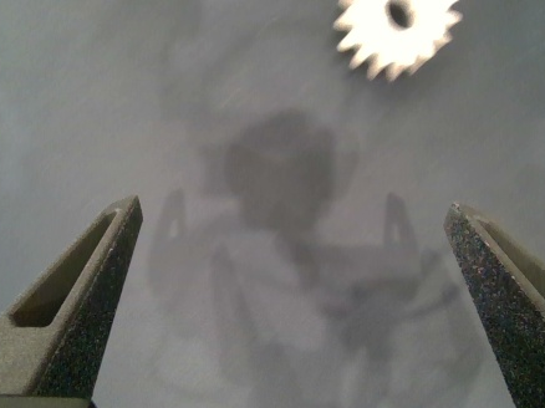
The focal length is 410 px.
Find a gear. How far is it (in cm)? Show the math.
Position in the image: (397, 29)
Edges: (341, 40), (449, 40)
Apparent span = 449 - 341 = 108 px
Physical span: about 4.2 cm
Depth = focal length * physical span / apparent span = 410 * 4.2 / 108 = 15.9 cm
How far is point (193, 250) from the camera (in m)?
0.196
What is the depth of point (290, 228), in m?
0.195
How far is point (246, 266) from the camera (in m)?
0.199
